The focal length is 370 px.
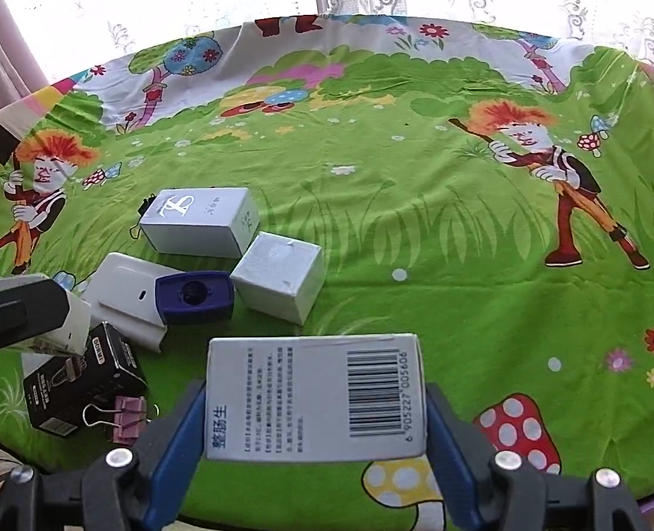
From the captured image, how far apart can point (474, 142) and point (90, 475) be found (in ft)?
1.257

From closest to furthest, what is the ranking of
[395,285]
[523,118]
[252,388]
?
[252,388]
[395,285]
[523,118]

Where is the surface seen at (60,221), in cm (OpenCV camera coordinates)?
(-31.0, -5.7, 34.6)

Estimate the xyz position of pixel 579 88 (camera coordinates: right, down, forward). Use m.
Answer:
(0.324, -0.232, 0.346)

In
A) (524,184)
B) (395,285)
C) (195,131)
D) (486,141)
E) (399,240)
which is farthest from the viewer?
(195,131)

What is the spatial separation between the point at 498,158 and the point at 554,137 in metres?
0.102

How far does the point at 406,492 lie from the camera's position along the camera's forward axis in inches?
6.36

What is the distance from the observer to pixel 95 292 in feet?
0.770

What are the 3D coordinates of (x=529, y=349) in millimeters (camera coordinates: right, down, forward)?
(127, 51, 200)

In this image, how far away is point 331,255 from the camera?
26.1 cm

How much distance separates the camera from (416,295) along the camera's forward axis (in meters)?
0.235

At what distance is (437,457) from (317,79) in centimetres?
48.1

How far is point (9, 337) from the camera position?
0.281 ft

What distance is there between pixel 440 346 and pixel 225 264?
16.4cm

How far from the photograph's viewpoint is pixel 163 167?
1.209ft

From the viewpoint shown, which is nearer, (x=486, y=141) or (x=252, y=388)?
(x=252, y=388)

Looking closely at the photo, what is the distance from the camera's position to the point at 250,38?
0.495 metres

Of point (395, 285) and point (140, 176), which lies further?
point (140, 176)

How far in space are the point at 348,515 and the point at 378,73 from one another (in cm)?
48.3

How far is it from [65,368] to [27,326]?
11.5 cm

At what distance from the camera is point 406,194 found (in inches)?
11.59

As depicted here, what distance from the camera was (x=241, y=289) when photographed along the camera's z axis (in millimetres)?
222

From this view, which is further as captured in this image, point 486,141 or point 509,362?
point 486,141
